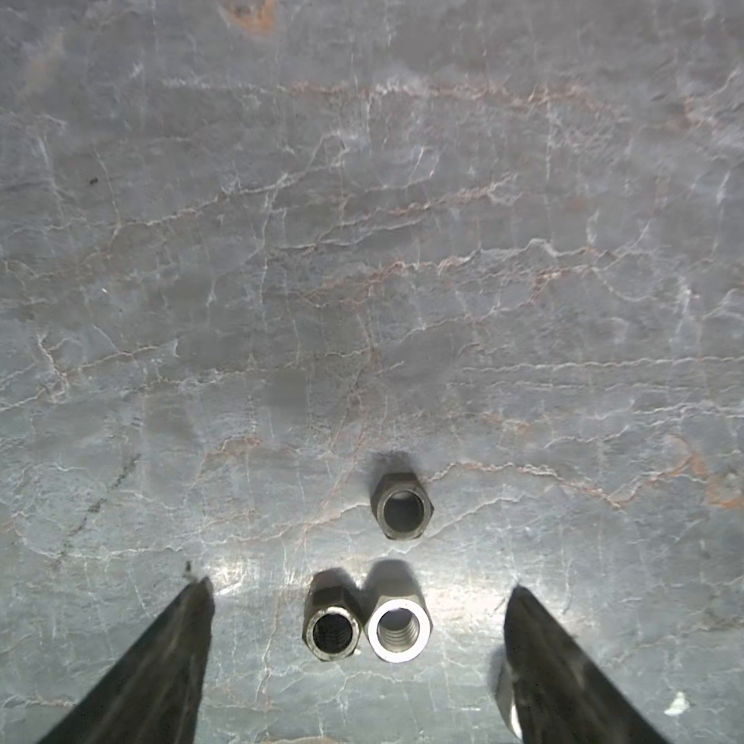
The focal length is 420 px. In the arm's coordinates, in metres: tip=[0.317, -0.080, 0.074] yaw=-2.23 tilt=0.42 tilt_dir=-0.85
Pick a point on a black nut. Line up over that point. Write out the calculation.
Black nut: pixel (333, 627)
Where the gripper would land: (339, 499)
Offset right in the image: about -0.004 m
Offset up in the image: about -0.044 m
Image right, in the arm's axes = (cos(yaw), sin(yaw)) = (cos(-2.23), sin(-2.23)) = (-0.612, -0.790)
Image up, in the arm's axes = (-sin(yaw), cos(yaw)) = (0.790, -0.612)
Move = offset right * image right + offset up * image up = -0.004 * (-0.612, -0.790) + (-0.044) * (0.790, -0.612) = (-0.032, 0.030) m
New position = tip + move = (0.317, -0.080) + (-0.032, 0.030) = (0.285, -0.050) m
Distance to move = sqrt((-0.032)^2 + 0.030^2) = 0.044 m
Lined up already (within 0.02 m)? 0.044 >= 0.02, so no
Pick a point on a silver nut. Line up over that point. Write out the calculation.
Silver nut: pixel (398, 627)
Where the gripper would land: (339, 499)
Offset right in the image: about 0.022 m
Offset up in the image: about -0.048 m
Image right, in the arm's axes = (cos(yaw), sin(yaw)) = (cos(-2.23), sin(-2.23)) = (-0.612, -0.790)
Image up, in the arm's axes = (-sin(yaw), cos(yaw)) = (0.790, -0.612)
Move = offset right * image right + offset up * image up = 0.022 * (-0.612, -0.790) + (-0.048) * (0.790, -0.612) = (-0.051, 0.012) m
New position = tip + move = (0.317, -0.080) + (-0.051, 0.012) = (0.266, -0.068) m
Distance to move = sqrt((-0.051)^2 + 0.012^2) = 0.052 m
Lined up already (within 0.02 m)? 0.052 >= 0.02, so no
